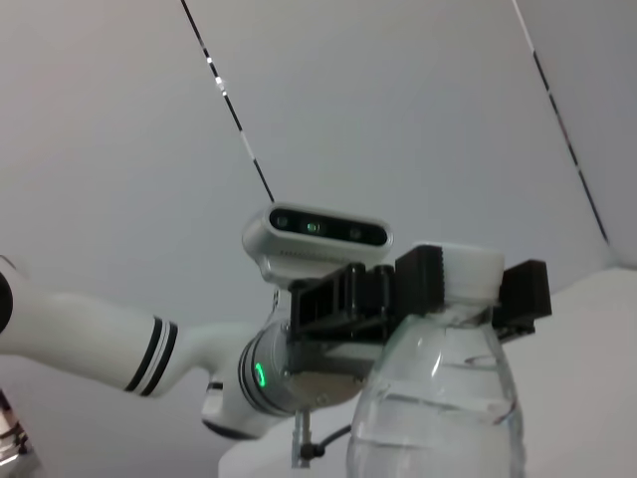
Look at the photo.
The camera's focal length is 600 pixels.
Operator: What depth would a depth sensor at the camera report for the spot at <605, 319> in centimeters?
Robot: 68.7
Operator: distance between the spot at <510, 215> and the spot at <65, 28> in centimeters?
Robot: 61.3
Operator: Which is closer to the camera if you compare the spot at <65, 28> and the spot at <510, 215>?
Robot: spot at <65, 28>
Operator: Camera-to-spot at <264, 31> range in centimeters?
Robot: 76.0
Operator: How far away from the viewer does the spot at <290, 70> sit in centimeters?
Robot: 76.8
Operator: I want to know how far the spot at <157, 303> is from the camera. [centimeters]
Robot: 77.2
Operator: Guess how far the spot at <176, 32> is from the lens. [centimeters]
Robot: 74.4
